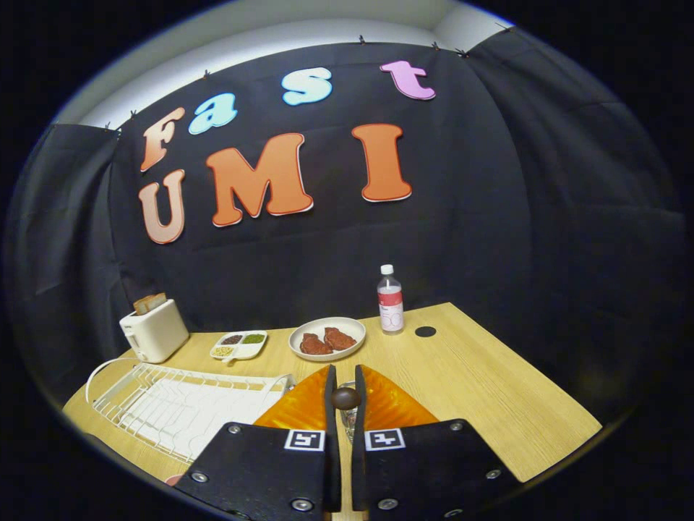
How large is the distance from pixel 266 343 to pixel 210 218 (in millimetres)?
484

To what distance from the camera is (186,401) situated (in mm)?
291

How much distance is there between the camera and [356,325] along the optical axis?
58.4 centimetres

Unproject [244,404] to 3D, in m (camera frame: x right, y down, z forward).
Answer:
(-0.177, 0.282, 0.308)

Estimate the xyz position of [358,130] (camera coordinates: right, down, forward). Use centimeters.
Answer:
(3.7, -45.6, 62.2)

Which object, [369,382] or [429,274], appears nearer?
[369,382]

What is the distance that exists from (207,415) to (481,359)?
52.6 cm

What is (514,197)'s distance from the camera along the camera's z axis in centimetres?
62.0

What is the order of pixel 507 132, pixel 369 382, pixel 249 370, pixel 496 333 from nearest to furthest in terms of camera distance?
pixel 369 382
pixel 249 370
pixel 507 132
pixel 496 333

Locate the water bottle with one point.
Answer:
(390, 319)

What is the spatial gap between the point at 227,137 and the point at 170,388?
0.837 meters

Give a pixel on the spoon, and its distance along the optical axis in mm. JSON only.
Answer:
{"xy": [346, 396], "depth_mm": 93}

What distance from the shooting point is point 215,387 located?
0.347 m

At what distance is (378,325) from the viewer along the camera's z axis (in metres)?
0.618

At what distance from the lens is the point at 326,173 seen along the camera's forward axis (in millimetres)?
652

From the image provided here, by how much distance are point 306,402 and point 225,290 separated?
0.748 metres

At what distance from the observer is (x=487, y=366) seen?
1.138 ft

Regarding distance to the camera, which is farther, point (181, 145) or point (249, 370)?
point (181, 145)

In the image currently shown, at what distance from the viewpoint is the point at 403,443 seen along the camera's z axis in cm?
5.4
